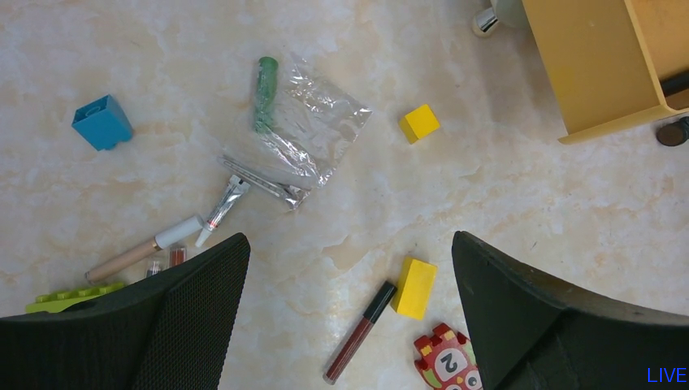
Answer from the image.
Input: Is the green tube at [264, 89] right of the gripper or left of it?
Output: Left!
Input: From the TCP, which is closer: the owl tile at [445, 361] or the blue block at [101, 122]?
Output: The answer is the owl tile.
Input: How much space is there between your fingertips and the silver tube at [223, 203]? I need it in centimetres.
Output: I estimate 19.9 cm.
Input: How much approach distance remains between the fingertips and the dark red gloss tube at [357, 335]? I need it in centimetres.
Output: Looks like 2.6 cm.
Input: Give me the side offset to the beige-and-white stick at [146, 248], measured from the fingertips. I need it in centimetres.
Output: Maybe 17.6 cm left.
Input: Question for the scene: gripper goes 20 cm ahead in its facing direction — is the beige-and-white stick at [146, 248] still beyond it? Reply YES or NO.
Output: NO
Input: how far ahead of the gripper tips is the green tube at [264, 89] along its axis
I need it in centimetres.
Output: Roughly 19.5 cm.
